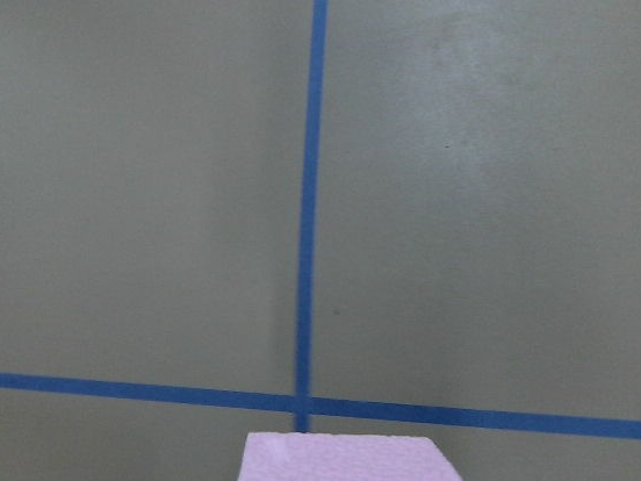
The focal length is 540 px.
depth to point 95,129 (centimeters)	39
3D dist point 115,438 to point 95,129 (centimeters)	22
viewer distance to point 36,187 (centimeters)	39
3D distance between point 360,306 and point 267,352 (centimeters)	7
